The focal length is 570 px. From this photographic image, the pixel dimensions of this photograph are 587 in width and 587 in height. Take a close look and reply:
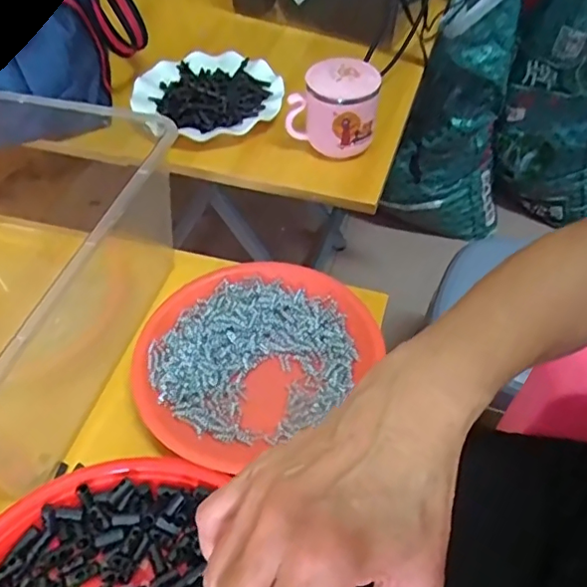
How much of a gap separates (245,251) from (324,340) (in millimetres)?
551

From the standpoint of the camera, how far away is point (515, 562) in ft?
1.515

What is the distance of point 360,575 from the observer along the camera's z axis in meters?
0.208

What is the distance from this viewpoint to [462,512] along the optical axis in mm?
479

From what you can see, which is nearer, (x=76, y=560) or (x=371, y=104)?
(x=76, y=560)

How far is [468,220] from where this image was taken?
1270mm

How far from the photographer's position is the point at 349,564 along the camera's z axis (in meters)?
0.205

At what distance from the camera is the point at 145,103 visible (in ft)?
2.311

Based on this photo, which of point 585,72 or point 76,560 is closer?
point 76,560

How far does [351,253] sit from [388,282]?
0.128 meters

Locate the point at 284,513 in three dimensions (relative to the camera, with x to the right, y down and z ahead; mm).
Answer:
(-4, 83, 215)

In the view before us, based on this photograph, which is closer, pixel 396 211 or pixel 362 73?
pixel 362 73

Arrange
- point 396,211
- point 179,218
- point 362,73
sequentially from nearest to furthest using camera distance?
point 362,73, point 179,218, point 396,211

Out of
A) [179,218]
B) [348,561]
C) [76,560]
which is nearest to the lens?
[348,561]

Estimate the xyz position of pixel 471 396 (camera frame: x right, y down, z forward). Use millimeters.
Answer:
(79, 46, 254)

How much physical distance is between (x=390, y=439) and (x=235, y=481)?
7.3cm

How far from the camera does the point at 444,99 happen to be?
1029 millimetres

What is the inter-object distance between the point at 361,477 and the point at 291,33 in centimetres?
78.8

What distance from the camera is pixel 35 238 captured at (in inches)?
22.73

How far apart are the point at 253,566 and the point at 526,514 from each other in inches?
12.37

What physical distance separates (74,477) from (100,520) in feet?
0.118

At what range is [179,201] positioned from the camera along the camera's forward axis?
36.94 inches

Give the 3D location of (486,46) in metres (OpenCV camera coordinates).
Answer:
(0.309, -0.397, 0.917)
